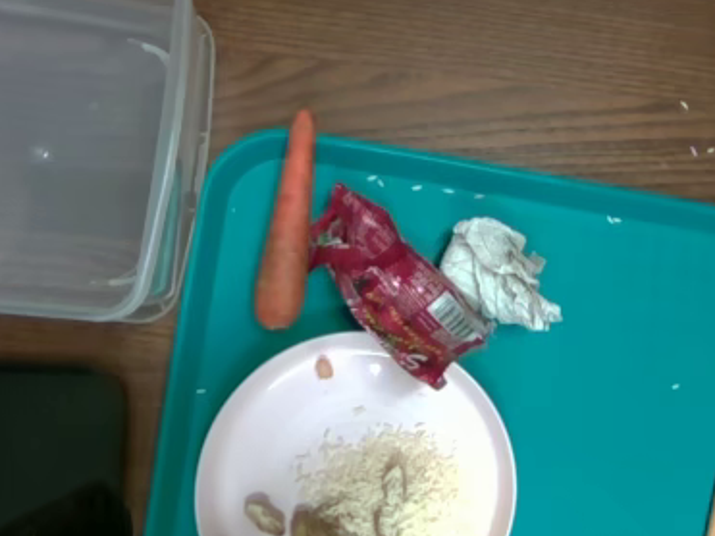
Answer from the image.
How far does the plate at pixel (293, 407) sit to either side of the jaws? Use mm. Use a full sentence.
To line the gripper up with the plate at pixel (293, 407), it needs to move 81 mm to the left.

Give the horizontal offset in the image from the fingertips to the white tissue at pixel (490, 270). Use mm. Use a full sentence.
The horizontal offset in the image from the tool tip to the white tissue at pixel (490, 270) is 36 mm to the right.

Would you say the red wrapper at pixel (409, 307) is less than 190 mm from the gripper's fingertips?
no

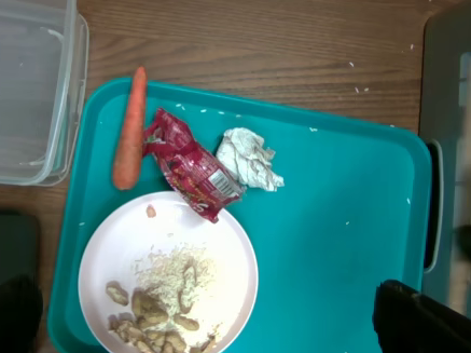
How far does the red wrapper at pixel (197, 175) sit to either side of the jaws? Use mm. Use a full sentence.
To line the gripper up with the red wrapper at pixel (197, 175), it needs to move 11 mm to the left.

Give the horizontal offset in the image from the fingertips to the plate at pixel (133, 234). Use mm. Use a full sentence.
The horizontal offset in the image from the tool tip to the plate at pixel (133, 234) is 81 mm to the left.

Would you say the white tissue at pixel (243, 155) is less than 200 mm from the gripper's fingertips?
no

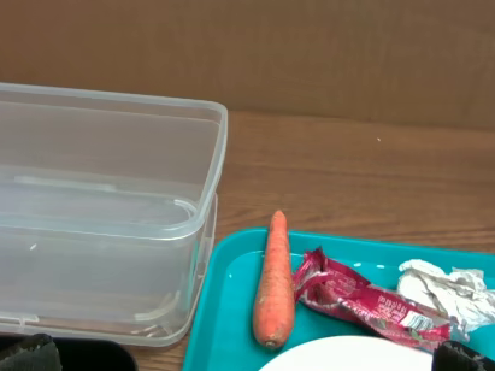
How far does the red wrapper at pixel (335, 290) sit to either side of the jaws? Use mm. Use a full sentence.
To line the gripper up with the red wrapper at pixel (335, 290), it needs to move 66 mm to the right.

